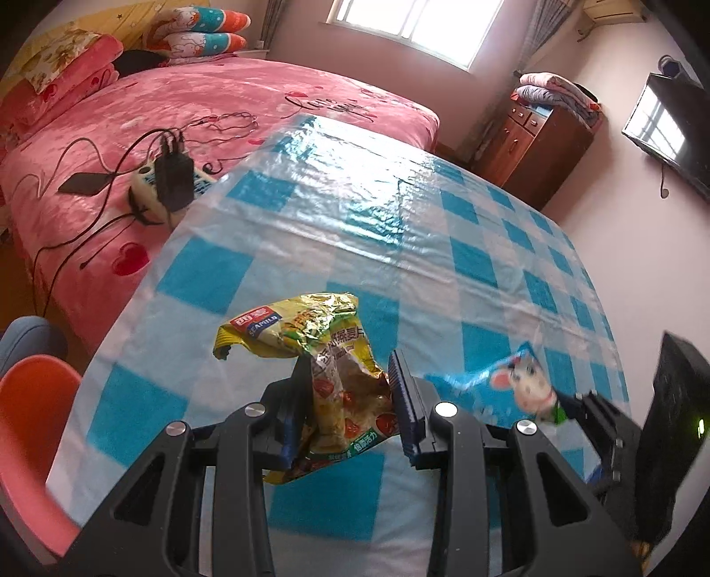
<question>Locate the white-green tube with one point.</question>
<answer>I'd need a view that shows the white-green tube, and this one doesn't.</answer>
<question>Relative to the camera, is the spot at pixel [529, 100] farther off than the pink bed @ [222, 111]?</question>
<answer>Yes.</answer>
<question>At which pixel can you see a wooden cabinet, and how far away, in inches?</question>
<answer>[546, 147], 41.9 in</answer>
<question>Locate the blue checked table with one point.</question>
<answer>[400, 231]</answer>
<question>Where in the image do you see the crumpled yellow snack bag, and how far from the camera (in inches)?</question>
<answer>[329, 355], 3.7 in</answer>
<question>Which has more distance from the camera: the spot at pixel [315, 61] or the spot at pixel [435, 219]?</question>
<answer>Probably the spot at pixel [315, 61].</answer>
